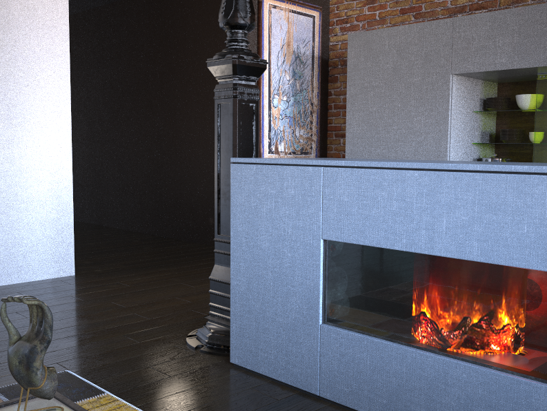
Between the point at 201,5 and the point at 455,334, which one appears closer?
the point at 455,334

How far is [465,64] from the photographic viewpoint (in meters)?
4.14

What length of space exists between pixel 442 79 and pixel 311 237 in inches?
102

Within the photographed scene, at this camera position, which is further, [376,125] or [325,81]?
[325,81]

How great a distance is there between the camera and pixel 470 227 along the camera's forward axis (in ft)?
5.53

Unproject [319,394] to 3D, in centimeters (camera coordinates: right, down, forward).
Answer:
(16, 66, 214)

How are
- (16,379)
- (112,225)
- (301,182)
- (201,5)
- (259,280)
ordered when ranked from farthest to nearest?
(112,225) > (201,5) > (259,280) > (301,182) > (16,379)

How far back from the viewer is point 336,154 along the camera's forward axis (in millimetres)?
5924

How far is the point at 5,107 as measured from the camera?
3889mm

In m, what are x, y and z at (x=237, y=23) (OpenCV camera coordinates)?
(-0.15, -0.78, 2.64)

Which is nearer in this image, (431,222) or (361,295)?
(431,222)

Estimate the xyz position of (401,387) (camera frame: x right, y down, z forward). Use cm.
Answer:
(40, 57, 188)

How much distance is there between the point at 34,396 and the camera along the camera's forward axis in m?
1.16

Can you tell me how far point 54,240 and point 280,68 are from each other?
245 centimetres

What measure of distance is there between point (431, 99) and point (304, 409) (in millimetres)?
2891

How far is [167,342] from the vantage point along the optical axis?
9.17ft

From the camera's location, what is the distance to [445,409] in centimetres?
177

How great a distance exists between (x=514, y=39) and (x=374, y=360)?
277cm

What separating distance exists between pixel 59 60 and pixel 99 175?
3029 mm

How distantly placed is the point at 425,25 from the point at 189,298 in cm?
253

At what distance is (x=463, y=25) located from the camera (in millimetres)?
4133

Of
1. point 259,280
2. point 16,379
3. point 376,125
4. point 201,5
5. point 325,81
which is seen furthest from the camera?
point 325,81

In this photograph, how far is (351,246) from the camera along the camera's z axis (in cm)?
202
